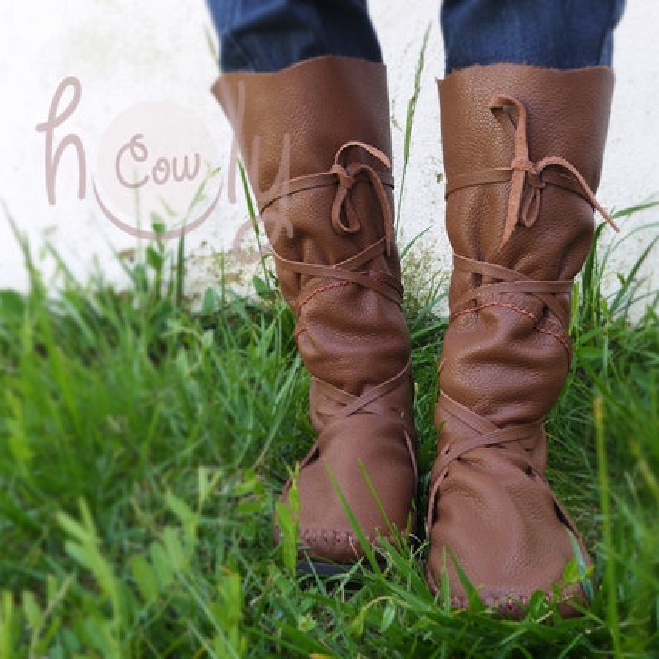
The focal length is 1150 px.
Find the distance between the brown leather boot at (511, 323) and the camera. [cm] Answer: 83.7 cm
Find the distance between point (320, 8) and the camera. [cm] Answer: 83.6 cm
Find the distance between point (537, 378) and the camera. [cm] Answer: 85.2 cm
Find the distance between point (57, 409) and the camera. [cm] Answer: 56.7 cm
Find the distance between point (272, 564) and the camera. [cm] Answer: 81.6 cm
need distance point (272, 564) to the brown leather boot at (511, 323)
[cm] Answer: 24.4 cm
